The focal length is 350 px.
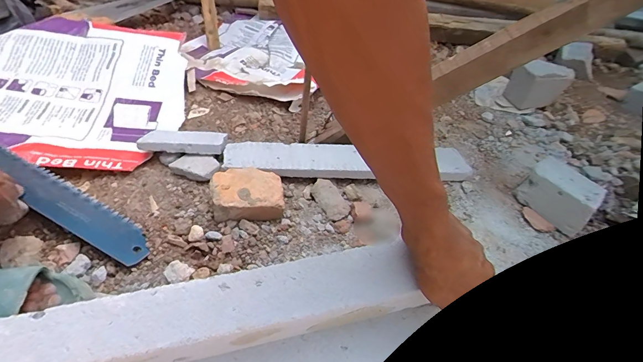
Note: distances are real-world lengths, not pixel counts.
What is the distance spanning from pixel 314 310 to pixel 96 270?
339 mm

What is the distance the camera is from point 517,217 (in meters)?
0.59

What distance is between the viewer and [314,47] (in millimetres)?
201

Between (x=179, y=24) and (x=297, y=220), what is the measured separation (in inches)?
32.15

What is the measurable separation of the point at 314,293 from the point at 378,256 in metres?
0.07

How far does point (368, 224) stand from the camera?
22.85 inches

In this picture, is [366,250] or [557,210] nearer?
[366,250]

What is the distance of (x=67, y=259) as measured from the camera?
1.632 ft

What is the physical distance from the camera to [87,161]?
597mm

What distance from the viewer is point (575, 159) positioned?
70.6 cm

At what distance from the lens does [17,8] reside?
82.0 centimetres

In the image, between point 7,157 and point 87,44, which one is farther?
point 87,44

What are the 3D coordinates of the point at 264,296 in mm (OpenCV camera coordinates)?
(-50, 101, 310)

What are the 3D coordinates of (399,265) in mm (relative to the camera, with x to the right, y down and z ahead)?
(76, 82, 343)

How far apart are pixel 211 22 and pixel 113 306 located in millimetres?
836

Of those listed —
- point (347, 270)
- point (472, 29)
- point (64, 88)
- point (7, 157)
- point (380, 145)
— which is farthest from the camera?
point (472, 29)

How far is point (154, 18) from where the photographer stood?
3.473 feet

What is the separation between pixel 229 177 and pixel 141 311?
28.5cm

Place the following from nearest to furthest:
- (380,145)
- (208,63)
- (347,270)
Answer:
(380,145), (347,270), (208,63)

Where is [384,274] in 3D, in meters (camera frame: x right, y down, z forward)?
(0.061, 0.089, 0.338)

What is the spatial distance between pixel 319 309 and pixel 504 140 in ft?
2.04

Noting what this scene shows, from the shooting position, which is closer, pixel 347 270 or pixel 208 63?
pixel 347 270

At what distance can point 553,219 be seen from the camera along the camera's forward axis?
58.2cm
